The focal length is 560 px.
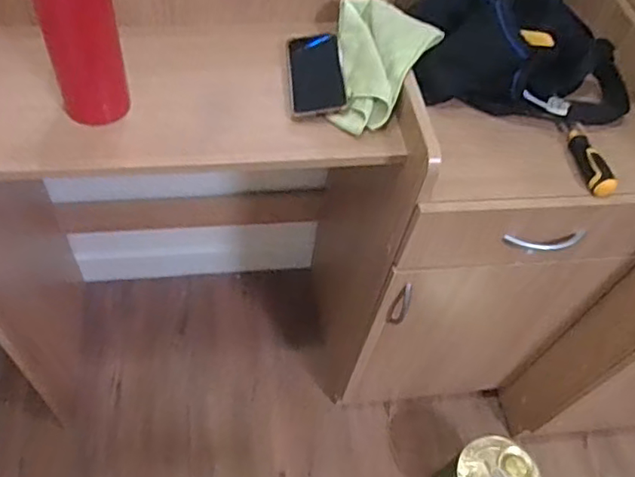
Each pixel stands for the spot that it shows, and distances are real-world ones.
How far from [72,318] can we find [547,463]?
1.178 m

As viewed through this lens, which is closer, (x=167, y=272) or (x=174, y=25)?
(x=174, y=25)

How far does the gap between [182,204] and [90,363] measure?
436 mm

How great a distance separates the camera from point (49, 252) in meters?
1.247

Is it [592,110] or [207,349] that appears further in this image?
[207,349]

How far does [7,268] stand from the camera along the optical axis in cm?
119.8

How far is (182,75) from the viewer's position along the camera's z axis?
0.818 meters

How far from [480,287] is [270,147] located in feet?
1.355

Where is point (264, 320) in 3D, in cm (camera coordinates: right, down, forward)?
(-13.8, 21.1, 140.3)

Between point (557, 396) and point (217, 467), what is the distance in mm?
715

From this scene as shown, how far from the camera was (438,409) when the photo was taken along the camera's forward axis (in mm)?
1335

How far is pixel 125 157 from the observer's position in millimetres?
704

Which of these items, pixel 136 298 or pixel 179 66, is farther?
pixel 136 298

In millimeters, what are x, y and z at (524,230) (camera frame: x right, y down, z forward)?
(279, -7, 798)

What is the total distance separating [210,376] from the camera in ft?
4.258

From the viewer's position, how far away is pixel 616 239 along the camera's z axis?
856 mm

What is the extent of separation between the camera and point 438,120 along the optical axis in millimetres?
819

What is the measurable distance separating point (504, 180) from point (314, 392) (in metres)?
0.718

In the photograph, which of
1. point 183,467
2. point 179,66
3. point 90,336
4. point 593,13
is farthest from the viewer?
point 90,336

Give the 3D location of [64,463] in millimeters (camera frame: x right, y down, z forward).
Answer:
(-545, 483, 1131)

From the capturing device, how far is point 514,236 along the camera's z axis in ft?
2.634

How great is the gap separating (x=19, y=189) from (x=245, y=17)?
1.975 feet

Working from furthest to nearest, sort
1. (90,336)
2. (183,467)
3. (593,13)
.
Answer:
(90,336)
(183,467)
(593,13)
